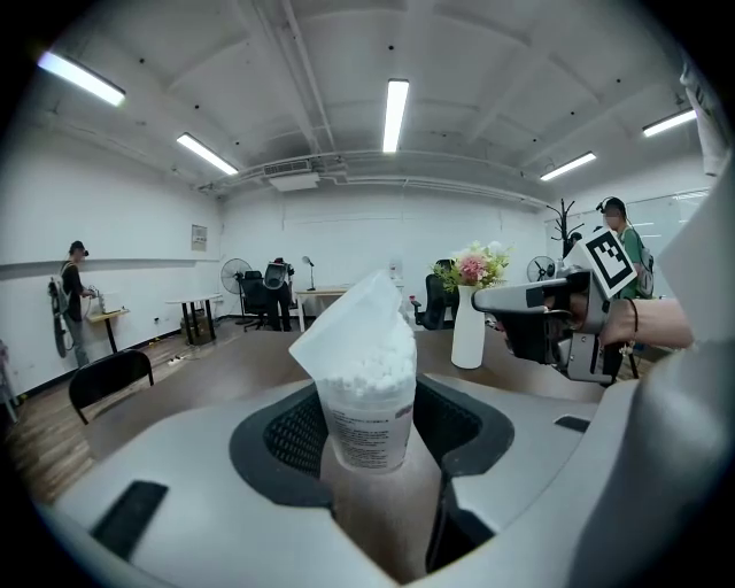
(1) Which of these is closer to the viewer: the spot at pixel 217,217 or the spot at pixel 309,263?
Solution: the spot at pixel 309,263
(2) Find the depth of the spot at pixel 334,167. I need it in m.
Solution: 2.65 m
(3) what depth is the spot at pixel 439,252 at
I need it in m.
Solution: 3.23 m
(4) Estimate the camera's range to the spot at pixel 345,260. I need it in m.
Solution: 3.27 m
